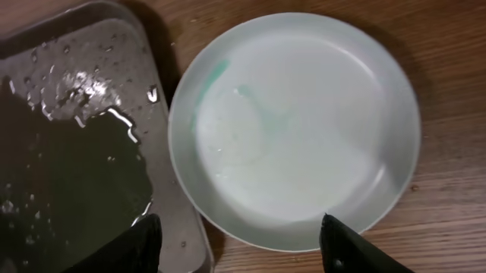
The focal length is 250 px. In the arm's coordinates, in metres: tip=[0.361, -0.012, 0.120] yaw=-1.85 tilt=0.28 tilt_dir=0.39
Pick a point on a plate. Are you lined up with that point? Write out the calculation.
Plate: pixel (304, 136)
Spot straight below the gripper: (266, 146)
Gap right in the image ~ 0.031 m
Gap up in the image ~ 0.010 m
Image right, in the arm's axes = (cos(yaw), sin(yaw)) = (cos(-1.85), sin(-1.85)) = (-0.276, -0.961)
Image up, in the arm's axes = (-sin(yaw), cos(yaw)) = (0.961, -0.276)
Move = gap right * image right + gap up * image up = 0.031 * (-0.276, -0.961) + 0.010 * (0.961, -0.276) = (0.001, -0.033) m
Goal = tip + move = (0.361, -0.012) + (0.001, -0.033) = (0.362, -0.045) m
Distance to move = sqrt(0.001**2 + (-0.033)**2) = 0.033 m
Lined up (within 0.02 m)? 0.033 >= 0.02, so no
